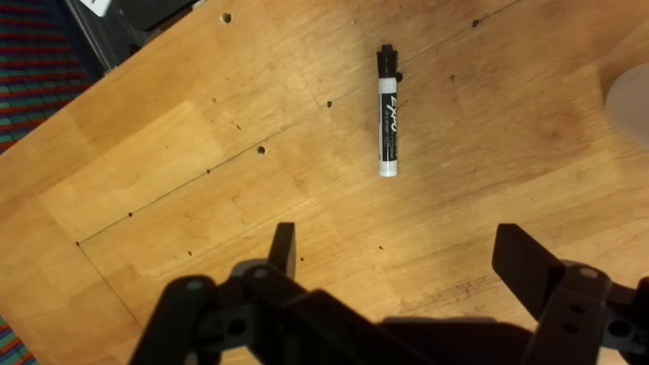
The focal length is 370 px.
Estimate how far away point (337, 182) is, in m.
0.394
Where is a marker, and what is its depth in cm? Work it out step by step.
Pixel: (388, 111)
Edge pixels: (386, 44), (389, 176)
Span in the image = √((389 − 386)² + (176 − 44)²) = 132 px
True span ≈ 12.1 cm
Depth = focal length × true span / span in the image = 370 × 12.1 / 132 = 33.9 cm
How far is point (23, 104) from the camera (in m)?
0.982
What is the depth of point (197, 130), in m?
0.407
